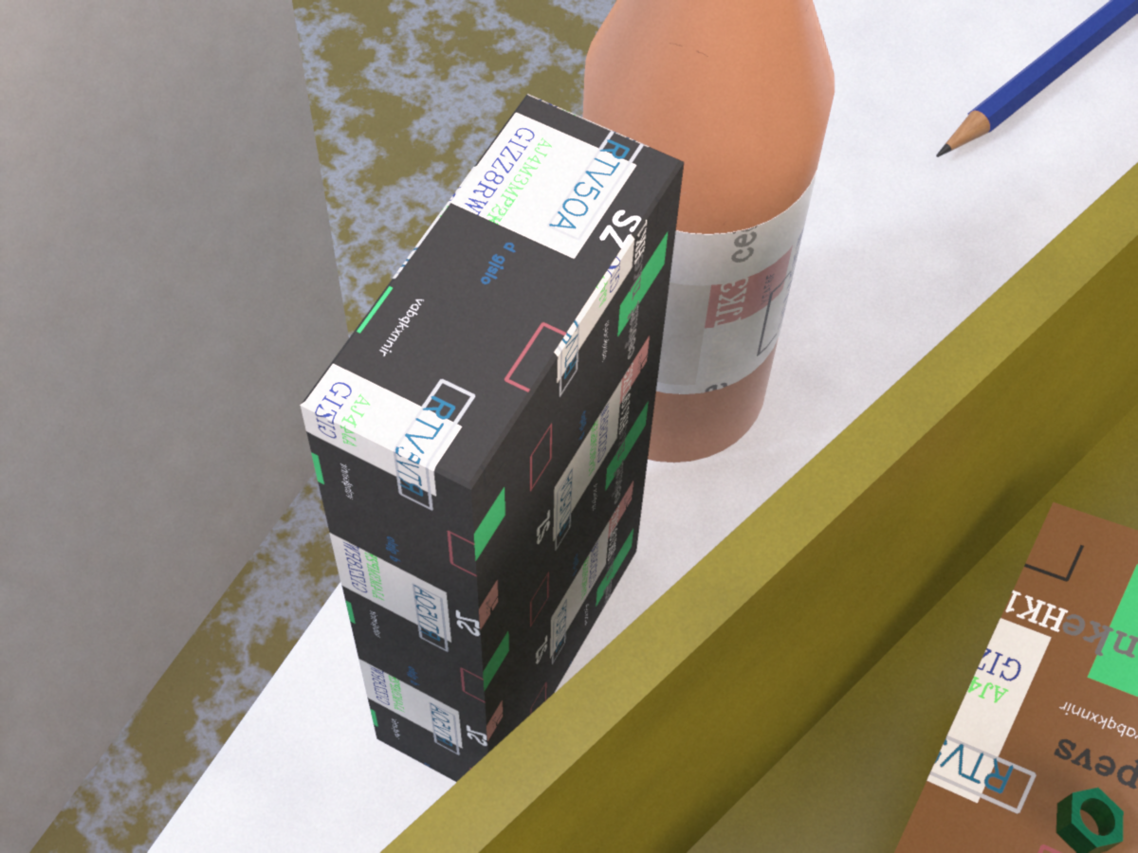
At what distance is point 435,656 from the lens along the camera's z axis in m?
0.388

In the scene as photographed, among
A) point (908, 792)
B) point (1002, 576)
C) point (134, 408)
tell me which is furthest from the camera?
point (134, 408)

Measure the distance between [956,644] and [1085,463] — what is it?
74 mm

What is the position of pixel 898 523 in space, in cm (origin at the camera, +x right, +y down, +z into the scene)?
(7.0, 2.1, 36.5)

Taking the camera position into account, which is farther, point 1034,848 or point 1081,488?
point 1081,488

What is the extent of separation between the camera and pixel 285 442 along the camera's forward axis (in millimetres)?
1329

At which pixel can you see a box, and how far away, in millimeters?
(499, 431), 310 millimeters

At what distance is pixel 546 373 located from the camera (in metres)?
0.318

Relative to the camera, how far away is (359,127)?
1.595 m

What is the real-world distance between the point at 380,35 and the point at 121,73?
30.62 inches

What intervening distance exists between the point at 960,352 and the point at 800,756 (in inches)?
6.66

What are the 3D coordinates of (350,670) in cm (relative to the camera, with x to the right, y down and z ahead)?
(-6.1, 6.8, 47.9)

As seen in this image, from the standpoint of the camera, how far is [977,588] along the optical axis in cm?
49.2

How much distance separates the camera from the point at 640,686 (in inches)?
11.72

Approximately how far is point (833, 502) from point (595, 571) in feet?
0.471

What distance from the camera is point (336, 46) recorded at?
1644 mm

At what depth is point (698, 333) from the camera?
0.453 meters

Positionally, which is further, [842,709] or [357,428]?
[842,709]
